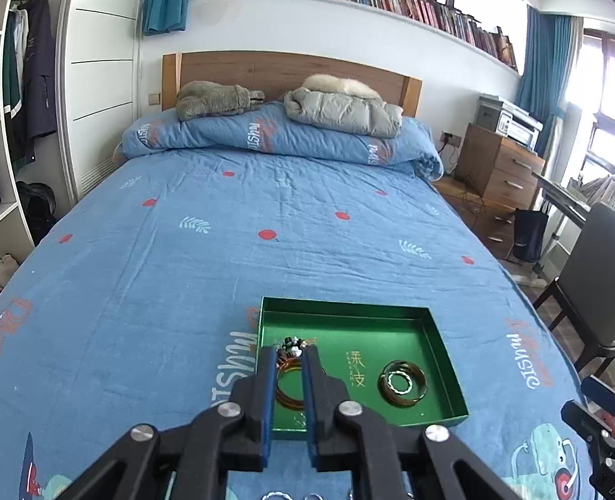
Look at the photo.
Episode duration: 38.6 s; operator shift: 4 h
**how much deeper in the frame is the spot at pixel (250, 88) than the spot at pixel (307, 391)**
about 1367 mm

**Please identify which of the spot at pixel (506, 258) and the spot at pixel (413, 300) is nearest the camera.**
the spot at pixel (413, 300)

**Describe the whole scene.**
A bedroom is seen from the foot of a large bed with a wooden headboard and a blue printed cover. A green tray with ring-shaped items rests on the bed, and dark gripper fingers reach in from the bottom of the view. Around the bed are a row of books on a high shelf, wooden drawers, a chair and blue curtains.

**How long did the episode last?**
The episode lasted 38.6 s.

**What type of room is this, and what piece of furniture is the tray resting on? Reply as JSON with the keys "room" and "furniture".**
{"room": "bedroom", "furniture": "bed"}

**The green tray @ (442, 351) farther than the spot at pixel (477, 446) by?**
about 118 mm

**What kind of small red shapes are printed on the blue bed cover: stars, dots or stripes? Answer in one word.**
Dots

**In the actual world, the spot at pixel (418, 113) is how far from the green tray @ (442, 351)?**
about 1698 mm

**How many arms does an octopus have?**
An octopus has eight arms.

